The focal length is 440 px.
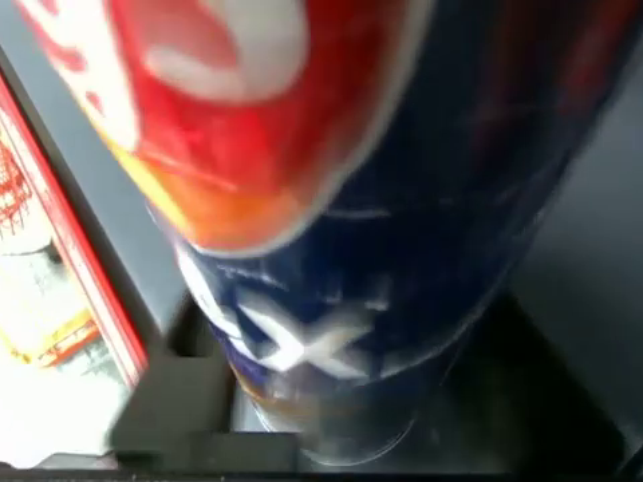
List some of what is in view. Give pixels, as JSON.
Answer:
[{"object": "blue can", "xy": [338, 229]}]

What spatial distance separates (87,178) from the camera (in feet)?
0.781

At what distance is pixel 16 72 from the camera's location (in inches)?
11.52

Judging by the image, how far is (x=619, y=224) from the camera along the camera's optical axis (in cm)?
20.9

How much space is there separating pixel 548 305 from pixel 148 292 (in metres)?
0.178

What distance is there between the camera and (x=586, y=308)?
18.8 cm

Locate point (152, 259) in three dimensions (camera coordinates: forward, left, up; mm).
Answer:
(208, 82, -9)

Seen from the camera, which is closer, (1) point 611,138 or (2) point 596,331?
(2) point 596,331

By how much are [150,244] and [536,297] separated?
180mm

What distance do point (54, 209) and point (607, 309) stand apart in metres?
0.270

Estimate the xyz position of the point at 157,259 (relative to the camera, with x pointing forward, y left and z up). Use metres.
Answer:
(0.208, 0.079, -0.009)

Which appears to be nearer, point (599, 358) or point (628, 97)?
point (599, 358)

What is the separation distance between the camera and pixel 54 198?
9.05 inches

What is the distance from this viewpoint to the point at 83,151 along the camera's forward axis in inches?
9.81

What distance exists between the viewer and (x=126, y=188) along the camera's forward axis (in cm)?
23.2

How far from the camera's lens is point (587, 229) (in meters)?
0.208

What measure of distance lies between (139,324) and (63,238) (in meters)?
0.069
